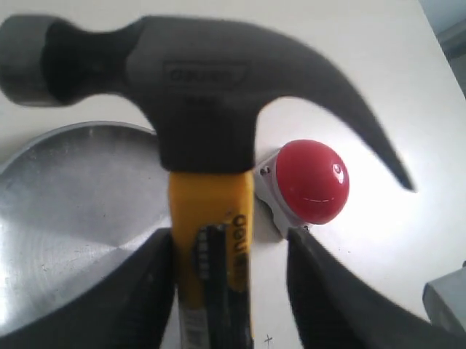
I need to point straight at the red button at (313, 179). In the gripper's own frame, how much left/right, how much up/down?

Right: 3.0 inches / down: 2.7 inches.

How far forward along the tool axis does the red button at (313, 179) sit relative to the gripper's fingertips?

About 8.4 inches.

